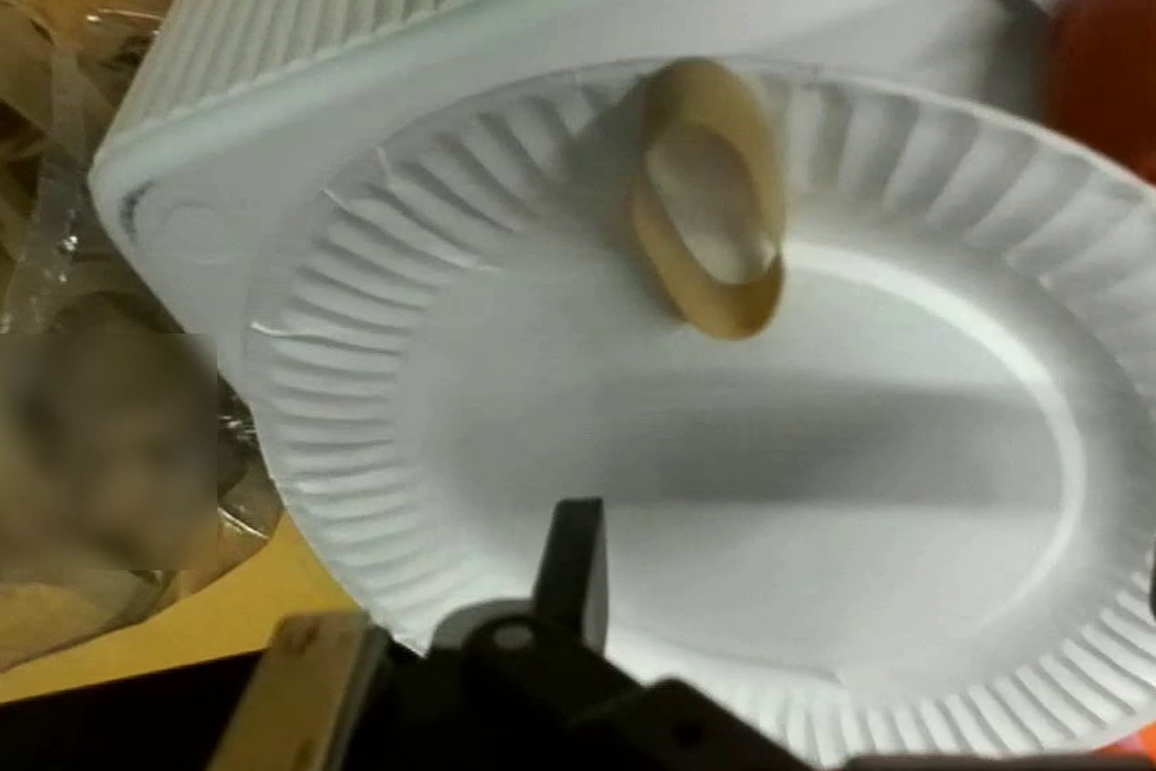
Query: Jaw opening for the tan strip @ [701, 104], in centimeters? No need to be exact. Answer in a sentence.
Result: It measures about 3 centimeters.
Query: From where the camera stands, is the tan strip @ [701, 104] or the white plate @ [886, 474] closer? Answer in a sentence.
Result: It looks like the tan strip is nearer.
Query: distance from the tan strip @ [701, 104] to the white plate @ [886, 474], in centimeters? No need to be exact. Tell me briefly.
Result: About 11 centimeters, straight-line.
